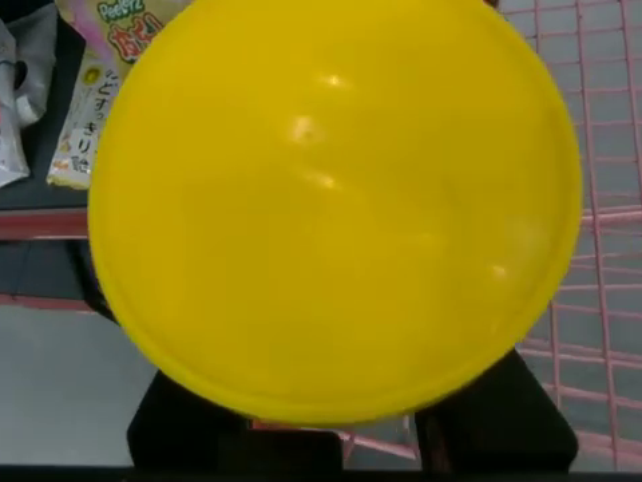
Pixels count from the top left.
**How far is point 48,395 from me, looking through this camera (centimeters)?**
Looks like 99.6 centimeters.

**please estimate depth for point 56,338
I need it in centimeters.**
It's roughly 102.1 centimeters from the lens.

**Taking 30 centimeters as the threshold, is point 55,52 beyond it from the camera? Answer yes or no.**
Yes

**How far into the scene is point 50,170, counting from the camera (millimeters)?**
Depth: 480 millimeters.

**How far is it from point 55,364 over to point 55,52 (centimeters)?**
Best guess: 76.3 centimeters.

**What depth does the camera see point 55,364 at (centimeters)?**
The depth is 100.7 centimeters.

